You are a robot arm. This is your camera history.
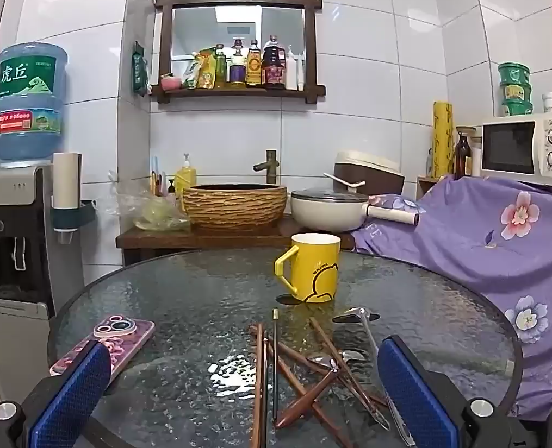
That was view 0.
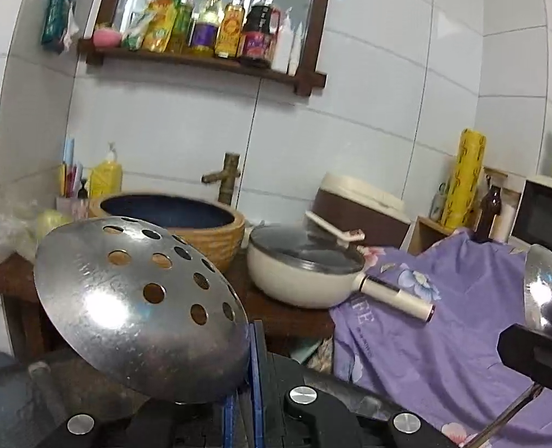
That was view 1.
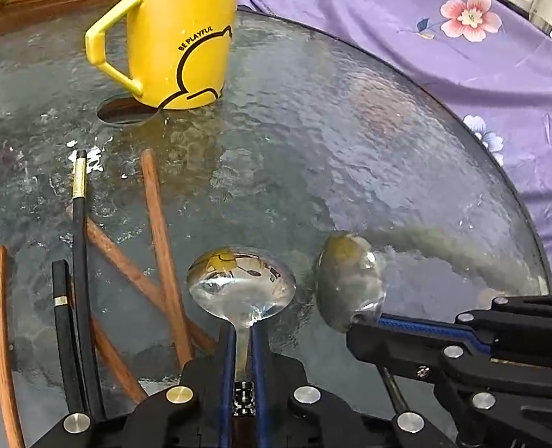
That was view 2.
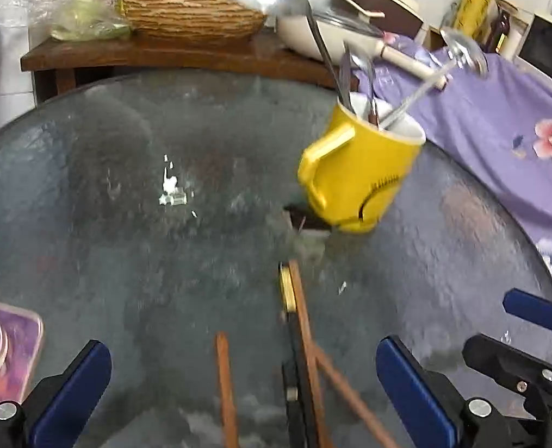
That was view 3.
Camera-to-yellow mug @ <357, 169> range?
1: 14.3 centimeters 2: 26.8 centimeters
2
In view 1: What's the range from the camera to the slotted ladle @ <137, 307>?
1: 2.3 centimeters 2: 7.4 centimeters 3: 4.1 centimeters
2
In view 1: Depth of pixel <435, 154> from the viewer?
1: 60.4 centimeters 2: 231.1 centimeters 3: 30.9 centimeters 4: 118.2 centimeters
4
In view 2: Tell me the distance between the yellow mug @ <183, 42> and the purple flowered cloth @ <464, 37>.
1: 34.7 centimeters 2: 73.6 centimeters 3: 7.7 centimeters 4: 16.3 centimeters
2
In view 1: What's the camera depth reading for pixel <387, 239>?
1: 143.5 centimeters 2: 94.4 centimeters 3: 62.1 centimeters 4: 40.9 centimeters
2
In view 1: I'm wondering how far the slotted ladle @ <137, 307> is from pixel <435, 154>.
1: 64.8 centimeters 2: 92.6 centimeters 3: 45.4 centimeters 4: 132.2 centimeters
4
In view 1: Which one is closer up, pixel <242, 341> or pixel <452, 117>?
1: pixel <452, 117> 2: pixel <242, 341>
2
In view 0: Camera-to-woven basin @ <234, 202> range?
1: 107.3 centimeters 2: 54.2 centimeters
1
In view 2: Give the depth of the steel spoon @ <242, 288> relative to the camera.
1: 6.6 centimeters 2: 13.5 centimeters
2
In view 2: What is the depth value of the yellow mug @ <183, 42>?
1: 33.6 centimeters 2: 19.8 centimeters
2
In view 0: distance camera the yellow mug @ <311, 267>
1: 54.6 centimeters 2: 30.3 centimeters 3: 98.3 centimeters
1
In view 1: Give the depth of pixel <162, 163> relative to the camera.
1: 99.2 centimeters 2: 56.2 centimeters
1
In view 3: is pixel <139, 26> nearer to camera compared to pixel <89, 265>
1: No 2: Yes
1
